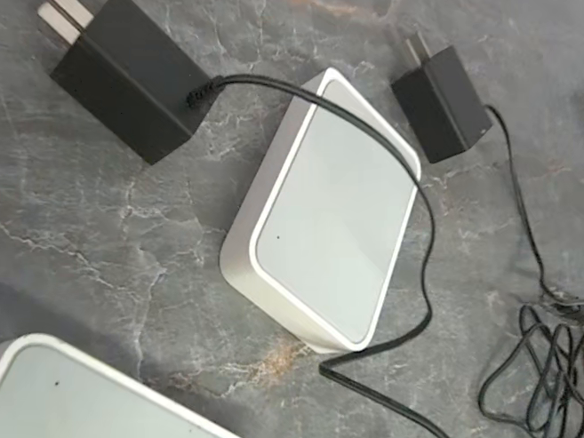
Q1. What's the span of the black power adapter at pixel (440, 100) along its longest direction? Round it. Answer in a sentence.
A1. It's 7 cm long.

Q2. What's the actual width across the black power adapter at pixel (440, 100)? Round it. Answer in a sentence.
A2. My estimate is 4 cm.

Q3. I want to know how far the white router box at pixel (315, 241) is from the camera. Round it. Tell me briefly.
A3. Estimated at 25 cm.

